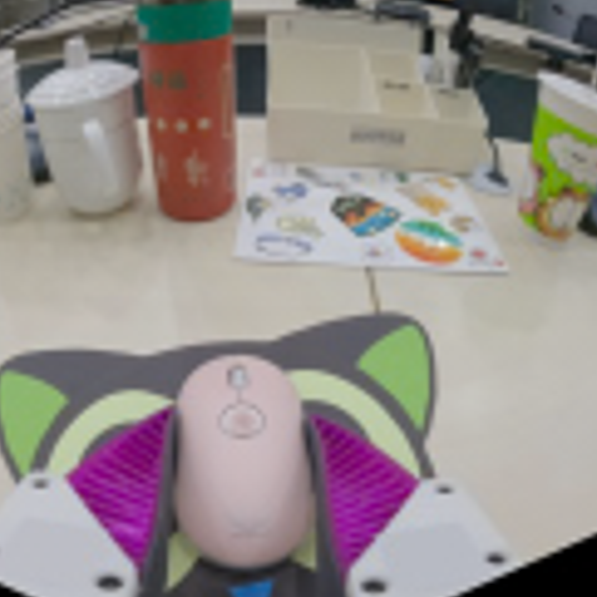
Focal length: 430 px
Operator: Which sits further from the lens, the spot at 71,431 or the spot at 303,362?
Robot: The spot at 303,362
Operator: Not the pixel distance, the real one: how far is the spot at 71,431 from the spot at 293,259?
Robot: 181 mm
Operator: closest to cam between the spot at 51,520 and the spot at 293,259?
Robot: The spot at 51,520
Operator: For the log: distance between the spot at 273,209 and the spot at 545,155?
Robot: 229 mm
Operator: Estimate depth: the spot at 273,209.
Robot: 338 mm
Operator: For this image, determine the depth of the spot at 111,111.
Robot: 258 mm
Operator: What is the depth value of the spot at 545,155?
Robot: 291 mm
